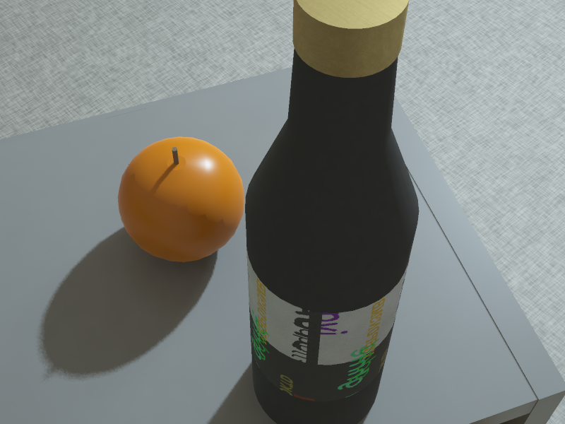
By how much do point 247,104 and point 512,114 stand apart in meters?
0.727

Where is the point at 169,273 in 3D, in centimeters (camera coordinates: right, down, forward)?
(-5.8, 3.1, 44.1)

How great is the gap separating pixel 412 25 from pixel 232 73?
10.98 inches

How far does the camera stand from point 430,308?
43.0cm

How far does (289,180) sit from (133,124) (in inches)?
10.05

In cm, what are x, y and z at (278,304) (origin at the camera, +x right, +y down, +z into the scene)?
(-0.1, 3.3, 30.5)

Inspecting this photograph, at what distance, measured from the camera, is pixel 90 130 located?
498 millimetres

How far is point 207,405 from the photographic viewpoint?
399 millimetres

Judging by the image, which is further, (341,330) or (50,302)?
(50,302)

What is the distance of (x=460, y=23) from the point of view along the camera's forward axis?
1260 millimetres

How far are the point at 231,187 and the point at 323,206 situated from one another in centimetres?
15.7

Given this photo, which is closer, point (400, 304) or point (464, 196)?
point (400, 304)

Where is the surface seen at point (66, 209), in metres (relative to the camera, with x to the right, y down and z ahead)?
(-0.117, -0.001, 0.464)

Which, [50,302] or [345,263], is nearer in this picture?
[345,263]

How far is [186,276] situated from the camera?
0.440 m

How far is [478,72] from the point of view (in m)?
1.201

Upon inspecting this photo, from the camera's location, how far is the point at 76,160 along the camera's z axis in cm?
48.4

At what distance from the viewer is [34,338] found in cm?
41.9

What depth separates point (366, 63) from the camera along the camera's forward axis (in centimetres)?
22.3

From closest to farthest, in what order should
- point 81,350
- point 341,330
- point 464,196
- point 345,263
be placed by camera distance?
point 345,263
point 341,330
point 81,350
point 464,196

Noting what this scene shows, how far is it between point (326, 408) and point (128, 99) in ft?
2.839

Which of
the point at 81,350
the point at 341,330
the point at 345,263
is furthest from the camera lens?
the point at 81,350

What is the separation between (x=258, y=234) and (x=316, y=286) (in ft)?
0.085
